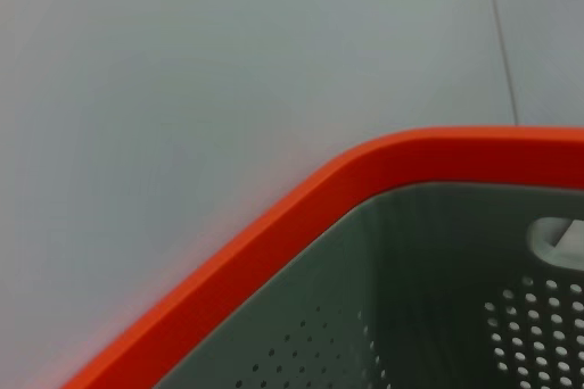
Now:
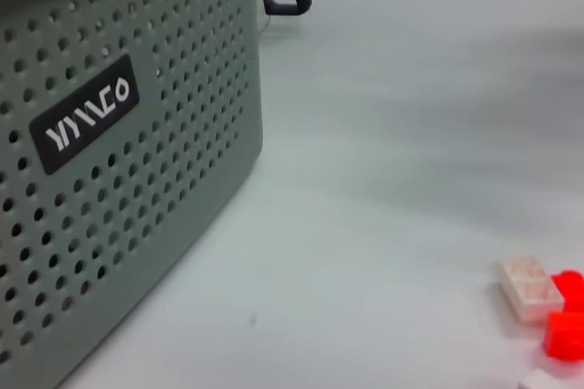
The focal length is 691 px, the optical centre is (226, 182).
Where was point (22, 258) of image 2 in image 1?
out of view
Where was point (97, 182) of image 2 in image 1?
out of view
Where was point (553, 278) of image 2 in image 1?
out of view
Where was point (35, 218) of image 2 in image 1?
out of view
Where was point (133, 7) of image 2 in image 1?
out of view
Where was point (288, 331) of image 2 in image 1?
out of view
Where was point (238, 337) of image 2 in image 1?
out of view
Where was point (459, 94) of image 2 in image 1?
out of view
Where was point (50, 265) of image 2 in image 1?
out of view
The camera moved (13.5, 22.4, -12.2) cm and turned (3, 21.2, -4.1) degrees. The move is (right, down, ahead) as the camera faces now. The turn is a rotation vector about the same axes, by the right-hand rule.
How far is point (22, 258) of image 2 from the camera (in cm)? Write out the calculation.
In image 1: out of view, so can't triangulate
Depth ≈ 24.1 cm
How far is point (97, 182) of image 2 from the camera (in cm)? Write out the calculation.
In image 1: out of view, so can't triangulate
Depth ≈ 26.4 cm
